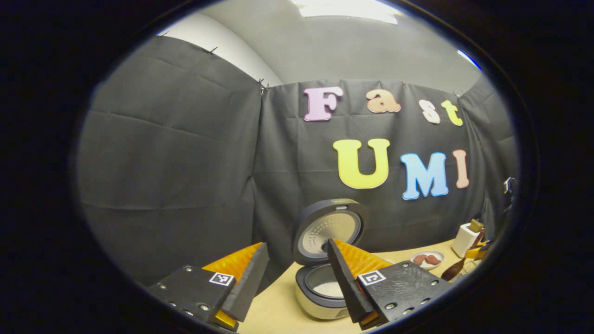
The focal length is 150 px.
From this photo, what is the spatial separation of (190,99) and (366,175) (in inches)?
45.85

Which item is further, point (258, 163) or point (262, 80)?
point (262, 80)

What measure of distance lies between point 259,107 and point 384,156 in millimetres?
1107

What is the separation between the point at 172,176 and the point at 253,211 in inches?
24.40

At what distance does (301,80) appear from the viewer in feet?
8.680

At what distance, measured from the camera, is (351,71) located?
208.6 cm

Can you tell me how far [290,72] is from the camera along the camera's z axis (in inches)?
95.05

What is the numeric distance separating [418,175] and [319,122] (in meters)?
0.805

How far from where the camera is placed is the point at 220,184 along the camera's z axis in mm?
773

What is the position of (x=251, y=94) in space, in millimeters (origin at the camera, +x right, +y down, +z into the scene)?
(-404, -738, 1116)

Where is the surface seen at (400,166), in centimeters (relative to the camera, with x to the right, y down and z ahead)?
(64.2, -1.2, 76.2)

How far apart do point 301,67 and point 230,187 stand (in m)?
2.769

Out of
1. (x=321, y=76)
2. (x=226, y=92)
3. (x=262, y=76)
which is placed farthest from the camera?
(x=321, y=76)

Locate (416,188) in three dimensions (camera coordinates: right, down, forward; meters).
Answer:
(0.755, 0.145, 0.711)

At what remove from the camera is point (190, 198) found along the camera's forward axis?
1.922 ft

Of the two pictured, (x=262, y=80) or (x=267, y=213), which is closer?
(x=267, y=213)

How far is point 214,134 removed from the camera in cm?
76.8

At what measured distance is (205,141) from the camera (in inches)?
27.82

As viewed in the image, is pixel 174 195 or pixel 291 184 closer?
pixel 174 195

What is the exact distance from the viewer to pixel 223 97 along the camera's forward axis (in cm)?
83.0

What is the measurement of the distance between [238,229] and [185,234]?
371mm

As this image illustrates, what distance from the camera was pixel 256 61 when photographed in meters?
1.861

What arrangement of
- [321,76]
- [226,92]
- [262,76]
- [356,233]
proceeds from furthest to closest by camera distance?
[321,76]
[262,76]
[226,92]
[356,233]
